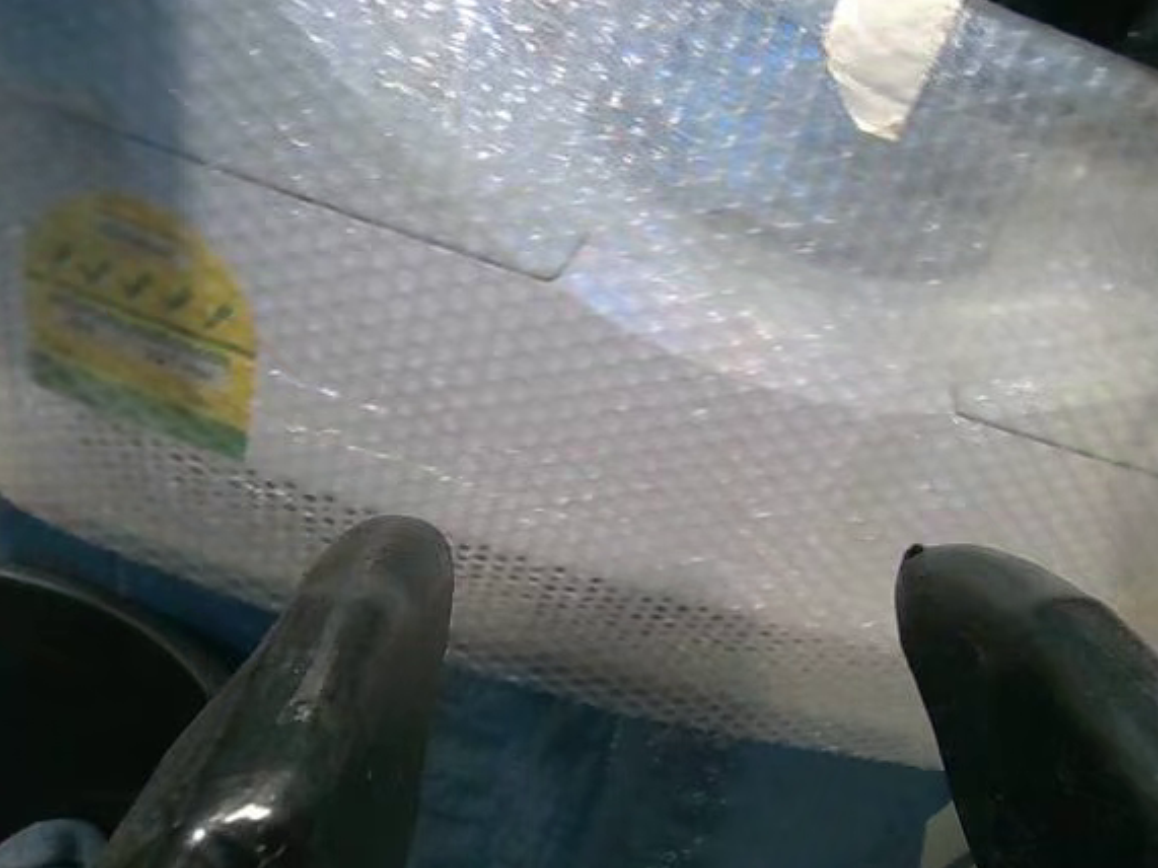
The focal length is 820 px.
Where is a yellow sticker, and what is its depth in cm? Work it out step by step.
Pixel: (140, 315)
Edge pixels: (26, 270), (254, 355)
Size in the image = √((254 − 26)² + (355 − 270)²) = 243 px
Physical size ≈ 7.8 cm
Depth = focal length × physical size / size in the image = 820 × 7.8 / 243 = 26.3 cm
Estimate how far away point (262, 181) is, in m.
0.245
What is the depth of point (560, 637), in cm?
33.1
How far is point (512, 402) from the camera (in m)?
0.276
